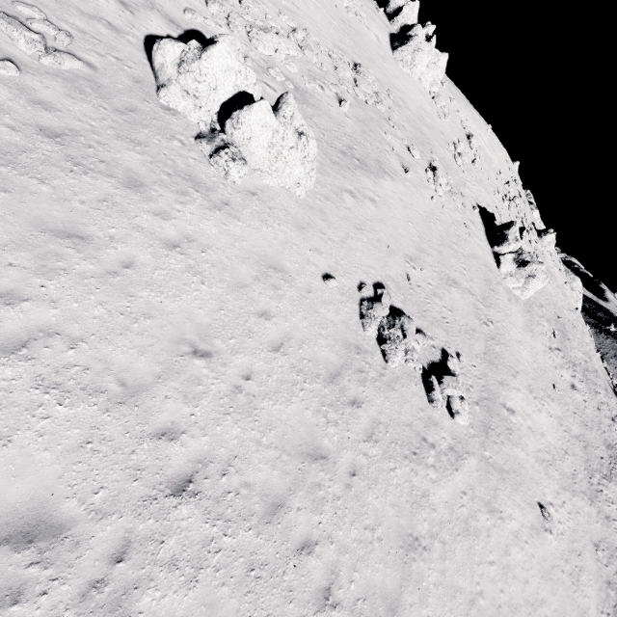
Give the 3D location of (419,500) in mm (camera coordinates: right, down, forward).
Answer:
(3592, 6205, 9953)

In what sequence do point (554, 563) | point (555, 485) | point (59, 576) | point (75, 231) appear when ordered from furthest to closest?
1. point (555, 485)
2. point (554, 563)
3. point (75, 231)
4. point (59, 576)

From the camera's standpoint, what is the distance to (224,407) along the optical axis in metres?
7.60

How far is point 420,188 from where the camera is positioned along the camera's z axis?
21984 mm

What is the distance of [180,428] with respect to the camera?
6.82m

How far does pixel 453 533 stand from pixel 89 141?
16.5 metres

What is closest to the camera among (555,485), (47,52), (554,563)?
(47,52)

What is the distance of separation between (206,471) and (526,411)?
18.7m

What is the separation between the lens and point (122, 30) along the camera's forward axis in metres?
11.6

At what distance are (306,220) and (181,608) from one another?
11894mm

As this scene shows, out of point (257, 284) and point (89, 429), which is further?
point (257, 284)

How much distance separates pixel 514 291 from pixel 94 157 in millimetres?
28985

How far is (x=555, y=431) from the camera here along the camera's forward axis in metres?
19.0

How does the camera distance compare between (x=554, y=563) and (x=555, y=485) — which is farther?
(x=555, y=485)

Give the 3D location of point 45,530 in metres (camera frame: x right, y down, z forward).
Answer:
(-4.24, 3.58, 4.98)

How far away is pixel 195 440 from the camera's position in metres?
6.88

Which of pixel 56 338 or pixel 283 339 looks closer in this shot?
pixel 56 338

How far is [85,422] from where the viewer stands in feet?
19.4

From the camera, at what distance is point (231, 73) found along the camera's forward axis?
11.1 meters

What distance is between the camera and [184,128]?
11.1 metres

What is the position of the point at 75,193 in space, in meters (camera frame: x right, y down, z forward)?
(-5.93, -2.94, 7.86)

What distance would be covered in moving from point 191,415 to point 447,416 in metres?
10.6

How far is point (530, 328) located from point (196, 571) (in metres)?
27.8
